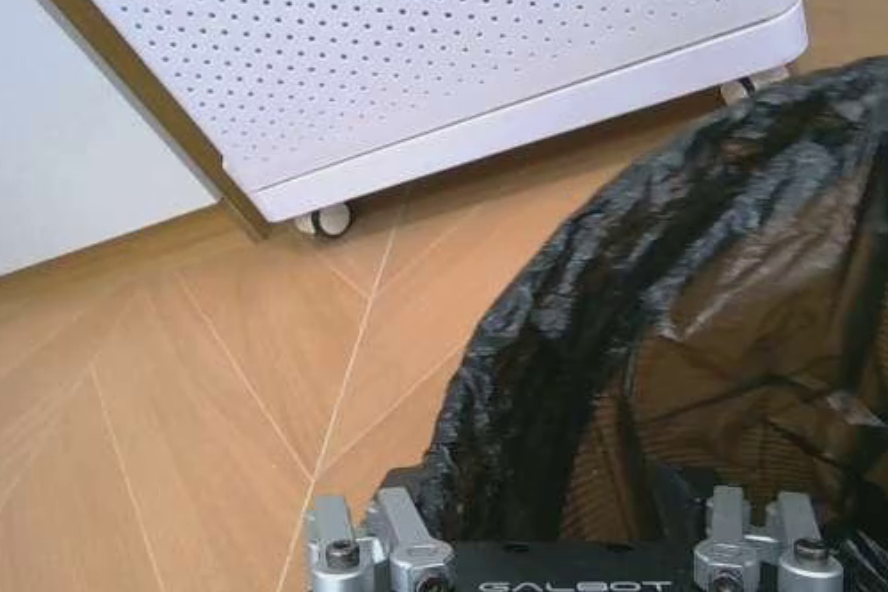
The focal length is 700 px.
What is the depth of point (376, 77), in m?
0.647
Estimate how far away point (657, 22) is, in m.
0.583
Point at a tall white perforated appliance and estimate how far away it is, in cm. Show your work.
Pixel: (362, 40)
Opposite edges: (139, 52), (799, 52)
Apparent size = 799 - 139 = 660 px
Physical size ≈ 60.1 cm
Depth = focal length * physical size / apparent size = 700 * 60.1 / 660 = 63.7 cm
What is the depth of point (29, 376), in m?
0.863
